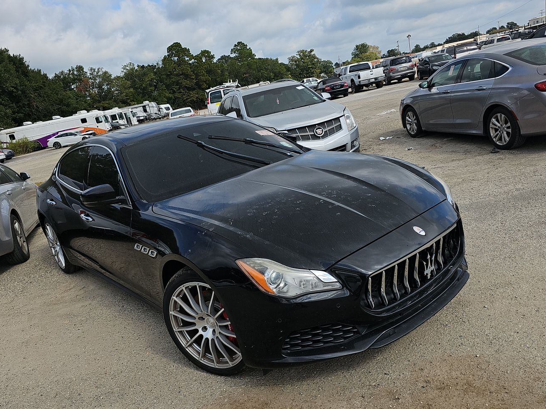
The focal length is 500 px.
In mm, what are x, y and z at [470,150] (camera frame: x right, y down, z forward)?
(3376, -916, 8468)

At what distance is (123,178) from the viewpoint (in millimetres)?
3992

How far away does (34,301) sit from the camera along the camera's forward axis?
5.18 meters

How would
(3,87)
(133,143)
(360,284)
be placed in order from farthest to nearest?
(3,87)
(133,143)
(360,284)

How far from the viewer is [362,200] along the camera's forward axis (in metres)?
3.31

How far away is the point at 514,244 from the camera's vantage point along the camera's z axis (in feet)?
14.7

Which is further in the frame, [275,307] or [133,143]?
[133,143]

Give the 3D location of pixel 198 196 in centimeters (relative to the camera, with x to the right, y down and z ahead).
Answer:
(-54, -5, 362)

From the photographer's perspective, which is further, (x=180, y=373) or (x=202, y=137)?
(x=202, y=137)

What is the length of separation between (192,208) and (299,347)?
1220mm

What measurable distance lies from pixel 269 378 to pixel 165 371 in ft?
2.51

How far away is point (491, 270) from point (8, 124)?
73808 mm

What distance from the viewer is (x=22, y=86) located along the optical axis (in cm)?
7348

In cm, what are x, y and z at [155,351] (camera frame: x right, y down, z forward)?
(-88, 110, 374)

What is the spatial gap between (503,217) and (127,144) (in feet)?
12.5

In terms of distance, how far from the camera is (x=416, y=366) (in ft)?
9.92

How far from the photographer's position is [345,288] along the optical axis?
2727 mm

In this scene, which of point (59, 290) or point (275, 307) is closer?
point (275, 307)

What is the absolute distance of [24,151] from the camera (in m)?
49.5

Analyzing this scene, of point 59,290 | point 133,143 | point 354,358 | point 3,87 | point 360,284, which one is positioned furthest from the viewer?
point 3,87

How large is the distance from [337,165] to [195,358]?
6.12 ft

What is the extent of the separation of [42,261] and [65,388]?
3.57m

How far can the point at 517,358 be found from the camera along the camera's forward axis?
9.55 ft
